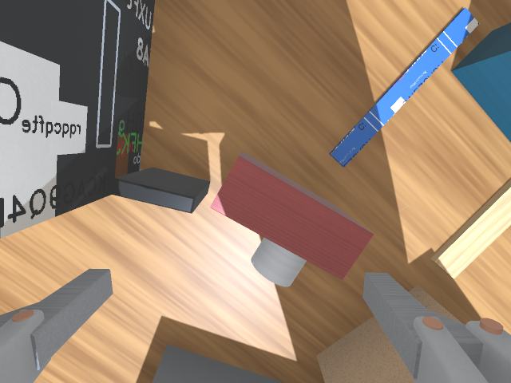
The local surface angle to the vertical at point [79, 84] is 0 degrees.
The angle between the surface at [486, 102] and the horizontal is 90 degrees.
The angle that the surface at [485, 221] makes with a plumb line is 90 degrees.
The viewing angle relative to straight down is 11 degrees.
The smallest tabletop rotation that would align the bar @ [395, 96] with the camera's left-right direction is 48 degrees.
